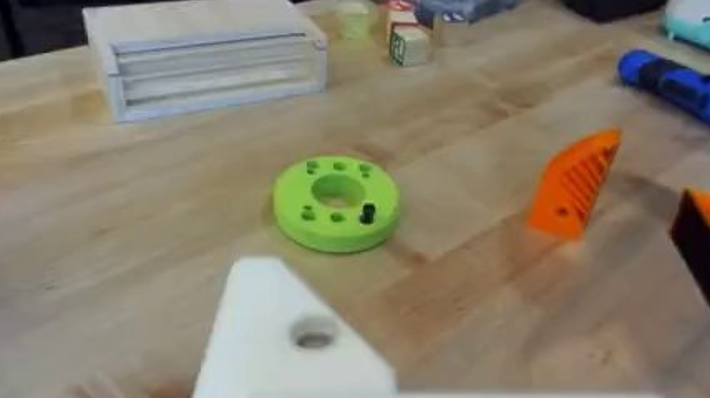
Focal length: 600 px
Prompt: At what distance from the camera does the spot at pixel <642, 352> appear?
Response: Approximately 35.7 centimeters

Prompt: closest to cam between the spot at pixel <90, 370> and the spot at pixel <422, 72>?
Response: The spot at pixel <90, 370>

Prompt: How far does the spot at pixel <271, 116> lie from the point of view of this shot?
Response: Approximately 52.5 centimeters

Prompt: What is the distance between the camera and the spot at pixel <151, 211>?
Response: Approximately 42.1 centimeters

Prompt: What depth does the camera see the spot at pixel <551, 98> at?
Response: Approximately 59.9 centimeters

